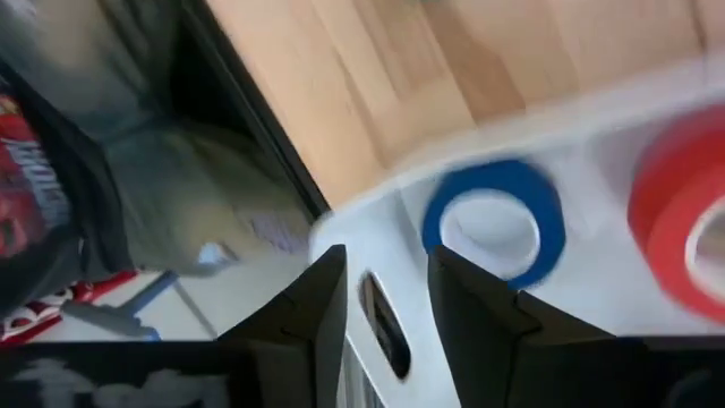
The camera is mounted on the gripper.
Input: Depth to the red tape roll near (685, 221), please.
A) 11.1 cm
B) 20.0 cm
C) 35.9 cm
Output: A
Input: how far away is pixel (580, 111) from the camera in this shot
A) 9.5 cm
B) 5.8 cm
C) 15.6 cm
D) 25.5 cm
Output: C
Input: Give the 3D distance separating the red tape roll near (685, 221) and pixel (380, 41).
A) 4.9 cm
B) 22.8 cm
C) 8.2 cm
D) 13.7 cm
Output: D
